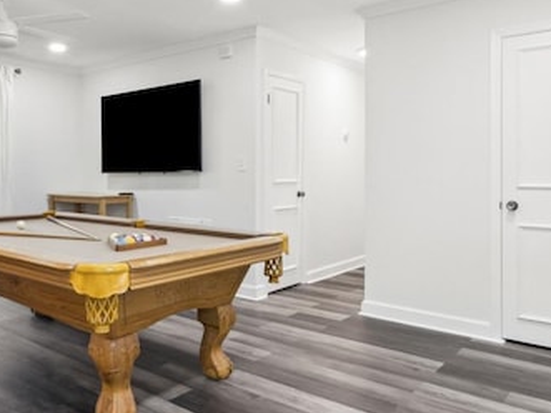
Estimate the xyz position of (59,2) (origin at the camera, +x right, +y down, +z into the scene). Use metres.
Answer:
(-1.70, -1.60, 3.67)

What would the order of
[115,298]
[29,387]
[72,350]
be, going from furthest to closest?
1. [72,350]
2. [29,387]
3. [115,298]

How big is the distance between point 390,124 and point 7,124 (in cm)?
398

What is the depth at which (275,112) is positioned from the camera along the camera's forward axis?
15.9 feet

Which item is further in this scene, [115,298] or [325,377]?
[325,377]

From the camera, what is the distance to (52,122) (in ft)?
18.8

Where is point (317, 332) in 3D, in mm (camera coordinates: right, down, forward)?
(275, 907, 3786)

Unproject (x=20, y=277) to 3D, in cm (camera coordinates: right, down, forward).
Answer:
(-121, 33, 224)

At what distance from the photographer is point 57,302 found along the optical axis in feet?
7.47

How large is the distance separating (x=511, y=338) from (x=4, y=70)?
534 cm

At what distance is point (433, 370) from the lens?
3158 mm

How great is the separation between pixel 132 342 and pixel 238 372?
87 centimetres

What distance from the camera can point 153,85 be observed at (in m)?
5.27

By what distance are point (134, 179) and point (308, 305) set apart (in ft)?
8.00

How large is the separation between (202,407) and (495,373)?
1.74 meters

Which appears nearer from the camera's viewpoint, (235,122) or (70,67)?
(235,122)

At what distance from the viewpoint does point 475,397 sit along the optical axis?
2817 mm

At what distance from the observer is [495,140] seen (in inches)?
145

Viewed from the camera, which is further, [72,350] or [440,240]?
[440,240]

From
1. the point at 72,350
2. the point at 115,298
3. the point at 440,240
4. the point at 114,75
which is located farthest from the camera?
the point at 114,75

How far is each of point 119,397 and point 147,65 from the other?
3961 mm

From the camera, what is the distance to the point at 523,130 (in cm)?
362

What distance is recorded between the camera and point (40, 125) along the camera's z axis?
18.4 ft
